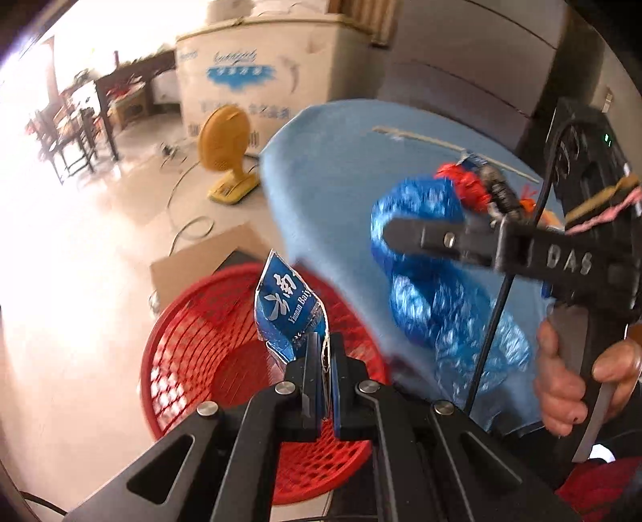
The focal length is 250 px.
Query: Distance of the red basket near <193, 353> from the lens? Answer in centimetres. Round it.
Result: About 26 cm
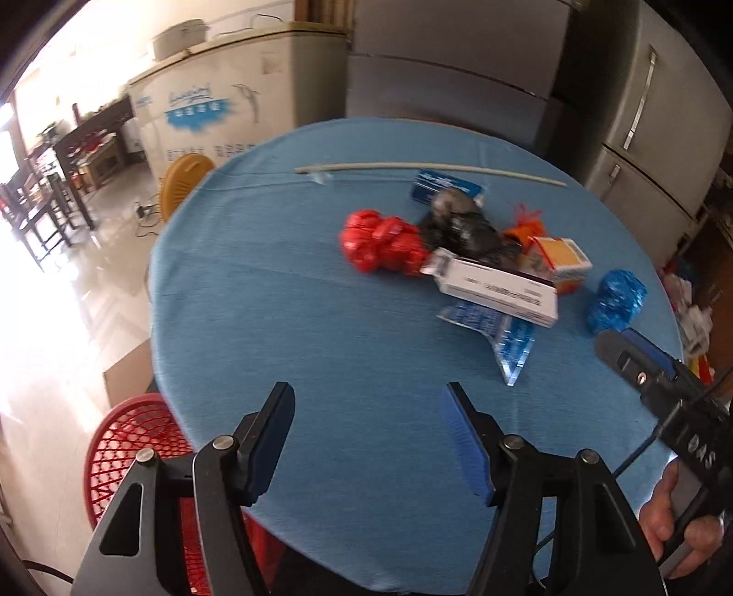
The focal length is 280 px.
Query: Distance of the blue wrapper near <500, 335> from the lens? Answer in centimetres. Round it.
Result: About 20 cm
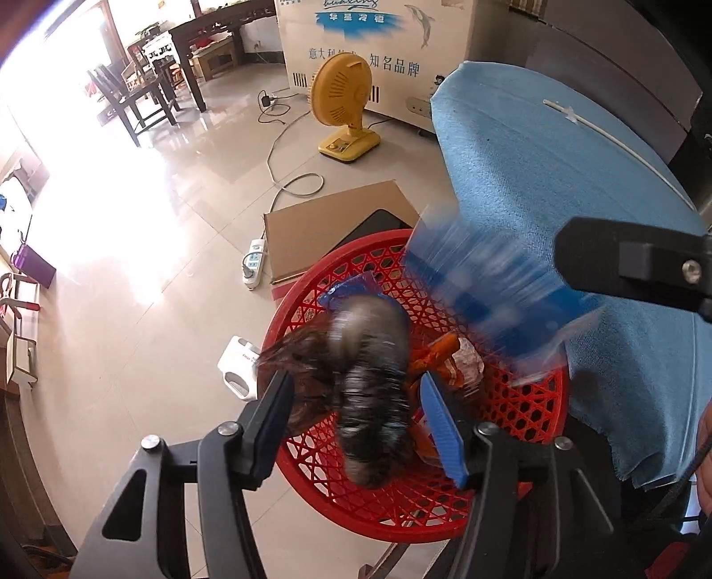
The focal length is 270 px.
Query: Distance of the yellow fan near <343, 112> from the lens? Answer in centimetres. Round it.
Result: About 84 cm
